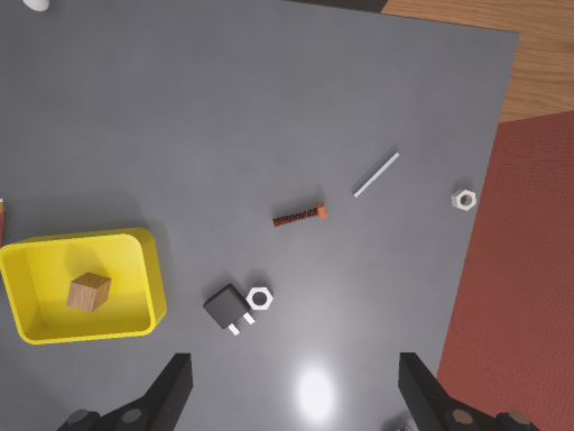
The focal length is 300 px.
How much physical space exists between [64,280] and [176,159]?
0.611 ft

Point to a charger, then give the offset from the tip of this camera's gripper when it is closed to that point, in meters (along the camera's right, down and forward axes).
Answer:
(229, 308), offset (-0.066, 0.042, 0.210)

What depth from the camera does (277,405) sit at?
0.363m

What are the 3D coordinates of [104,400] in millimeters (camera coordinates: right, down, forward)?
(-222, 225, 361)

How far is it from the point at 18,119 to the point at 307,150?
0.295 m

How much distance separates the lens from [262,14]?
283 millimetres

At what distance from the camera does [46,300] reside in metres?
0.334

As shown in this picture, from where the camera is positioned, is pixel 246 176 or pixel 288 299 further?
pixel 288 299

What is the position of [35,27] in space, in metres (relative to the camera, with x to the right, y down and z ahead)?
(-0.242, -0.181, 0.285)

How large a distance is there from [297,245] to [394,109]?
172 millimetres

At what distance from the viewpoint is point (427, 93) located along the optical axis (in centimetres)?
29.7

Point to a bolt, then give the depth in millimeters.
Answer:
(302, 214), 308 millimeters

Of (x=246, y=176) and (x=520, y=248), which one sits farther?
(x=520, y=248)

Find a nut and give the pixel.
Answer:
[260, 303]

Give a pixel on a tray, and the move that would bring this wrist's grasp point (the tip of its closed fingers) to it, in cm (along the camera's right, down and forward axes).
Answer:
(54, 271), offset (-26.0, 0.2, 21.3)

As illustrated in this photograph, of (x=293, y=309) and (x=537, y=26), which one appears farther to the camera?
(x=537, y=26)

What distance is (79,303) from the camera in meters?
0.306

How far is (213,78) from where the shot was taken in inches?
11.56

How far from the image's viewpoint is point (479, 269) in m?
0.770

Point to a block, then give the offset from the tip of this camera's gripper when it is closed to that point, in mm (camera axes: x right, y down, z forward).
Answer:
(89, 292), offset (-205, 19, 189)

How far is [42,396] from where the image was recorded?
0.360 m

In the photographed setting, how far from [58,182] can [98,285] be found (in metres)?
0.116
